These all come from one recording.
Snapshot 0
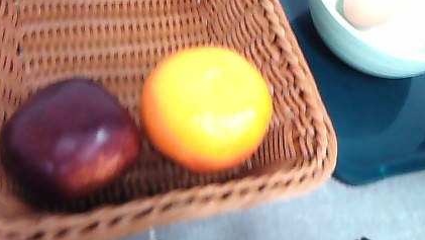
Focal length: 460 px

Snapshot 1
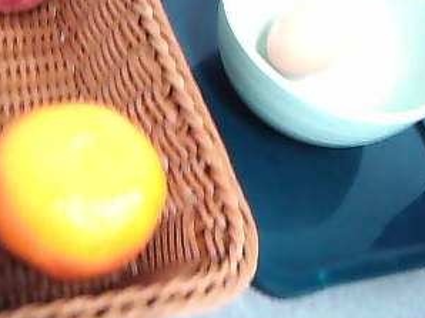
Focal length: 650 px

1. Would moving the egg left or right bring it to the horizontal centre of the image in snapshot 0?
left
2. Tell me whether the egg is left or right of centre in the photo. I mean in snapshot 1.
right
